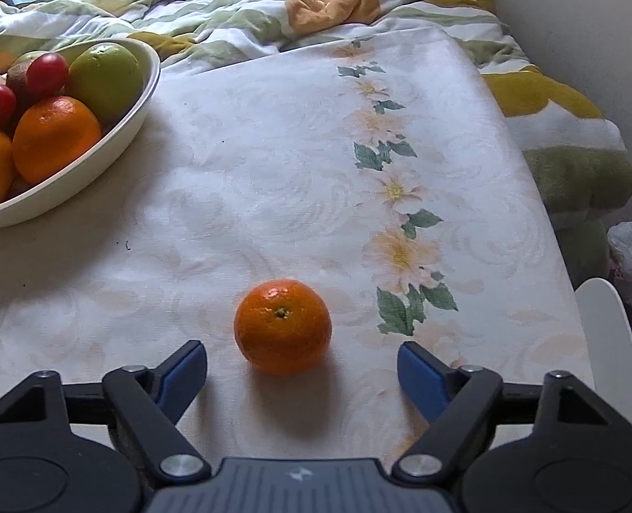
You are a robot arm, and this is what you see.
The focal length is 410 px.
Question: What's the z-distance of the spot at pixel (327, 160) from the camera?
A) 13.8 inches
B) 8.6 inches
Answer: B

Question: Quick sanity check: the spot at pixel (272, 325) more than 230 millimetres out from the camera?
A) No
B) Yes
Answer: A

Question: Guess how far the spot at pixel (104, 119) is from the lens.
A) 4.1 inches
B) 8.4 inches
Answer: B

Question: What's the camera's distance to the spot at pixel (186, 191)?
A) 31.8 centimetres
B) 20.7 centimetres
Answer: B

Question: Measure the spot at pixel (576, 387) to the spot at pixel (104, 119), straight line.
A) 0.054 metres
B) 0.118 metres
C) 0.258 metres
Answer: C

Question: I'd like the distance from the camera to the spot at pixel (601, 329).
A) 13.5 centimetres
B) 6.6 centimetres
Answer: A

